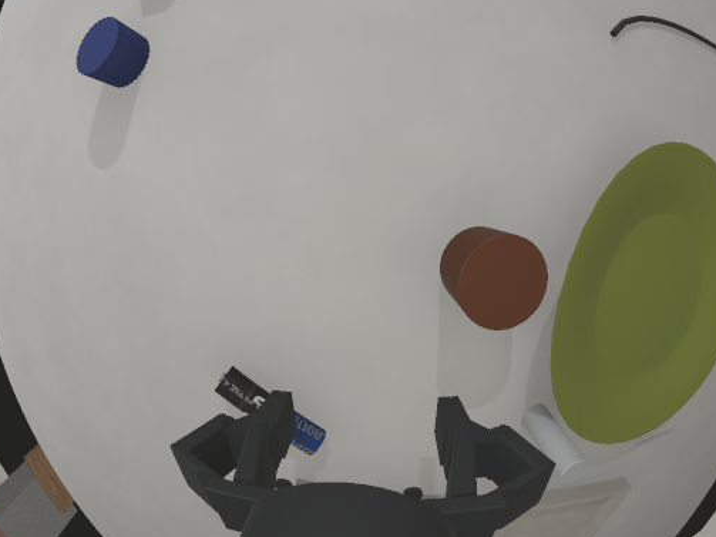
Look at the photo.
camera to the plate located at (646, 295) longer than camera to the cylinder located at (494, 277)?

yep

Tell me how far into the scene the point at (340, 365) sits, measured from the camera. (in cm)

17.2 centimetres

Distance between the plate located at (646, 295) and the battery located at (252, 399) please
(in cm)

24.7 centimetres

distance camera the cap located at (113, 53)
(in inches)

4.4 inches

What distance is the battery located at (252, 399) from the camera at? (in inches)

6.4 inches

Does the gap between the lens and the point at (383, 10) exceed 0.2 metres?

nope

